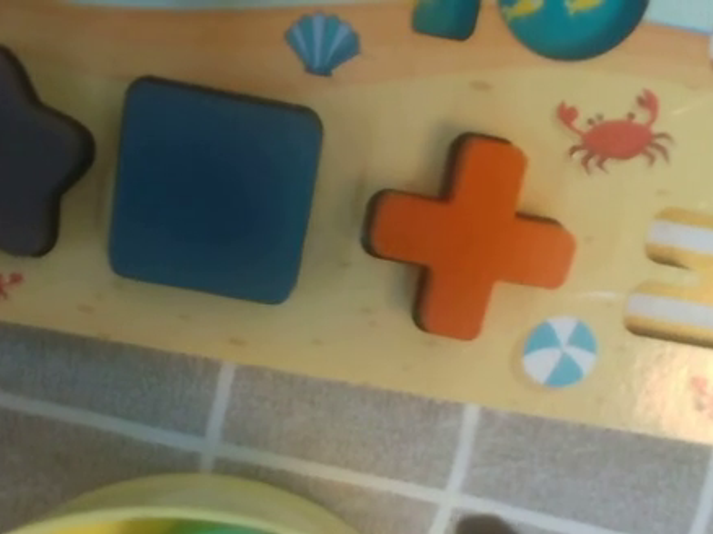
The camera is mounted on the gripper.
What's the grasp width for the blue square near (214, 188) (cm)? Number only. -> 3.4
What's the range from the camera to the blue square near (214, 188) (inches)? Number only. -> 6.6
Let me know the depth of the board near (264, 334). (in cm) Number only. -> 18.3
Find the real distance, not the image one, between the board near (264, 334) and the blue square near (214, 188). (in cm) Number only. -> 2.9
